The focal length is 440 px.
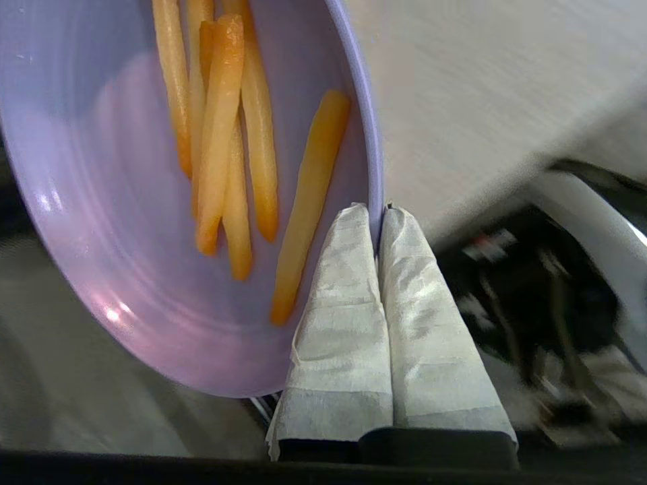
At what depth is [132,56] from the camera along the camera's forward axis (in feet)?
0.621

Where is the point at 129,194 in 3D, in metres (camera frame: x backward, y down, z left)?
(-0.214, -0.024, 0.095)

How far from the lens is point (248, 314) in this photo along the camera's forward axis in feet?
0.620

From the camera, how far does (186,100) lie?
0.173 m

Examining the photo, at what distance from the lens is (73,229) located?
211mm

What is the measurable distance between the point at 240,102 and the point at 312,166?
0.136 feet

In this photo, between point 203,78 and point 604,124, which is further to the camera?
point 604,124

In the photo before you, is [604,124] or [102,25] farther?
[604,124]

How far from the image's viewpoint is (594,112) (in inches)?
8.94

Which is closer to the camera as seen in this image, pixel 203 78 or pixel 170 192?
pixel 203 78

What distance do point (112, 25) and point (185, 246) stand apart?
10.0cm

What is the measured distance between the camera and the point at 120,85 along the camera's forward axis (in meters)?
0.196

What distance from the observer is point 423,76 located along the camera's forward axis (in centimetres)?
26.3

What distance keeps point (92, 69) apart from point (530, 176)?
0.238m

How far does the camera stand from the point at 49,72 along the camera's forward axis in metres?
0.190

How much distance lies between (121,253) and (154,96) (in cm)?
7.8

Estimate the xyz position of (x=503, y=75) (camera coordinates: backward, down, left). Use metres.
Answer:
(-0.241, -0.094, -0.101)

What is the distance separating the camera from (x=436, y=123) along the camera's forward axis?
270mm

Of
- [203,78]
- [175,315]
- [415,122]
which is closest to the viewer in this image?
[203,78]

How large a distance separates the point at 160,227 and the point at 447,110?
17.9 centimetres

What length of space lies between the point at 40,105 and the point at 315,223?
0.462ft

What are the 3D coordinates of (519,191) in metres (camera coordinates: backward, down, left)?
(-0.265, -0.031, -0.120)

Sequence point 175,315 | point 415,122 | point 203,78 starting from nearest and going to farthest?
point 203,78
point 175,315
point 415,122
